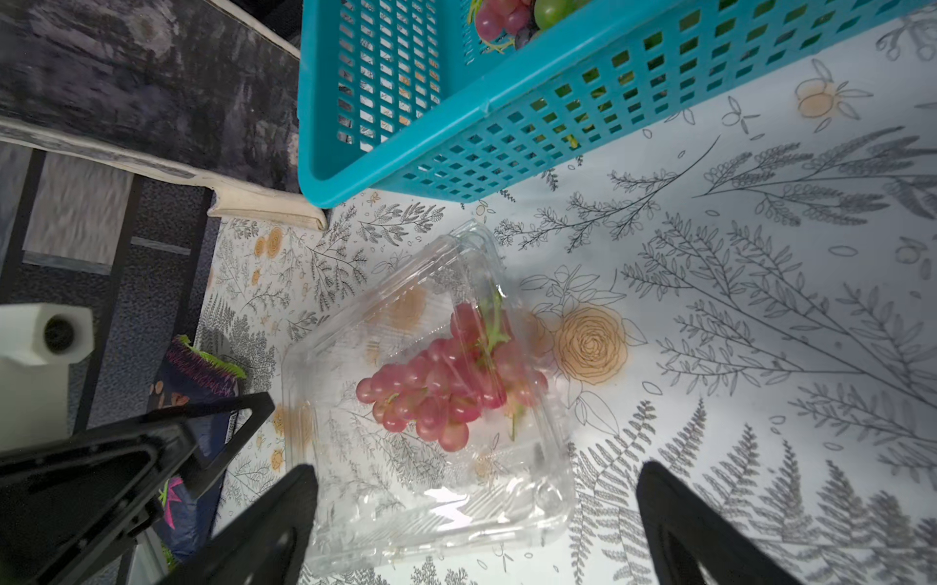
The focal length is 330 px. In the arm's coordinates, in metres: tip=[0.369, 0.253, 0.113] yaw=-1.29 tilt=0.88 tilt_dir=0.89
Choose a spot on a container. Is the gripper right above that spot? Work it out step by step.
Container: at (408, 498)
Spot straight below the gripper: (583, 432)
Gap right in the picture: about -0.129 m
Gap up in the picture: about -0.054 m
Picture right, in the arm's axes = (cos(yaw), sin(yaw)) = (cos(-1.29), sin(-1.29)) = (0.277, -0.961)
Picture up, in the arm's axes = (-sin(yaw), cos(yaw)) = (0.961, 0.277)
Move = gap right * picture right + gap up * picture up = -0.129 * (0.277, -0.961) + (-0.054) * (0.961, 0.277) = (-0.088, 0.109) m
Goal = tip + move = (0.369, 0.253) + (-0.088, 0.109) = (0.281, 0.362) m
Distance to move = sqrt((-0.088)^2 + 0.109^2) = 0.140 m
Lined up (within 0.02 m)? 0.140 >= 0.02, so no
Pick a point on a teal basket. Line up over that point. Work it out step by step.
Teal basket: at (427, 116)
Spot straight below the gripper: (583, 432)
Gap right in the picture: about -0.016 m
Gap up in the picture: about 0.117 m
Picture right, in the arm's axes = (cos(yaw), sin(yaw)) = (cos(-1.29), sin(-1.29)) = (0.277, -0.961)
Picture up, in the arm's axes = (-sin(yaw), cos(yaw)) = (0.961, 0.277)
Move = gap right * picture right + gap up * picture up = -0.016 * (0.277, -0.961) + 0.117 * (0.961, 0.277) = (0.108, 0.048) m
Goal = tip + move = (0.369, 0.253) + (0.108, 0.048) = (0.477, 0.301) m
Distance to move = sqrt(0.108^2 + 0.048^2) = 0.118 m
Lined up to begin with (within 0.02 m)? 0.118 >= 0.02, so no
